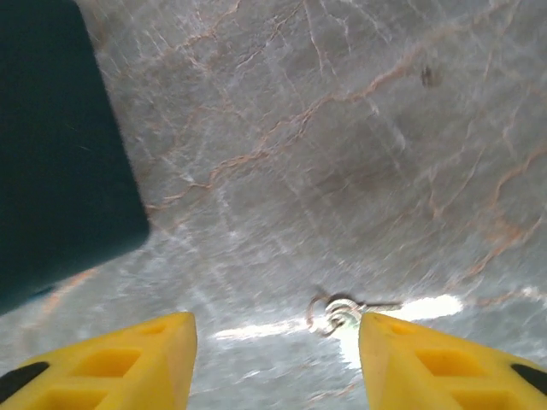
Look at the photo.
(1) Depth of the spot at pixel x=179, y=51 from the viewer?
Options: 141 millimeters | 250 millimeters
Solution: 141 millimeters
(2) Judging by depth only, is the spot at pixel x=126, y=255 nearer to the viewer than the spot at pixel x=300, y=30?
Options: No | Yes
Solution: No
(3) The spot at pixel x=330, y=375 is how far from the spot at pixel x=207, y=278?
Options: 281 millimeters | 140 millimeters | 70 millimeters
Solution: 70 millimeters
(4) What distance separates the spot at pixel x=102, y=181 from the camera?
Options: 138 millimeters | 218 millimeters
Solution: 138 millimeters
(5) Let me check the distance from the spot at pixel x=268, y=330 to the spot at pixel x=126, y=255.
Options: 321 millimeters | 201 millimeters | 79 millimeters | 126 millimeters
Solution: 79 millimeters
